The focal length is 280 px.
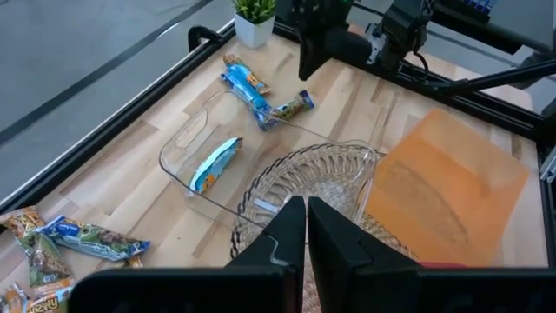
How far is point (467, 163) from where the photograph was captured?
0.534 metres

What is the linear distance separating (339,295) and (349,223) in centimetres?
2.0

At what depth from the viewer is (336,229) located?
7.6 cm

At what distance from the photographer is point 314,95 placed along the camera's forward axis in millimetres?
597

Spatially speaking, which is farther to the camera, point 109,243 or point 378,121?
point 378,121

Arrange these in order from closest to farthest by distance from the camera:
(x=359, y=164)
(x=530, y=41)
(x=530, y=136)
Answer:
(x=359, y=164), (x=530, y=136), (x=530, y=41)

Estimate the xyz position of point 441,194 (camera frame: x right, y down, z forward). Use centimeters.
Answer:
(28.4, 6.2, 49.2)

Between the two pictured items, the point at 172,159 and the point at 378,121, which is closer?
the point at 172,159

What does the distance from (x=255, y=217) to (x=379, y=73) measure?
460 millimetres

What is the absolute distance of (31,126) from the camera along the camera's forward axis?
142.8 centimetres

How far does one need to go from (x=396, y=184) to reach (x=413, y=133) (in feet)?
0.407

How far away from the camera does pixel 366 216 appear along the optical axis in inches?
17.54

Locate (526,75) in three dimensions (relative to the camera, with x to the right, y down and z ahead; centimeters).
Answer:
(46.5, -15.9, 52.7)

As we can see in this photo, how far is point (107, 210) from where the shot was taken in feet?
1.316

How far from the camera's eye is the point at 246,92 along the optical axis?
54.9 centimetres

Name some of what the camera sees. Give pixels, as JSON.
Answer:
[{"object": "glass plate", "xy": [314, 177]}]

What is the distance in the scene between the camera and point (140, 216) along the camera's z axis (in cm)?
40.3

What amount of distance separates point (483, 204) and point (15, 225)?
0.708 meters
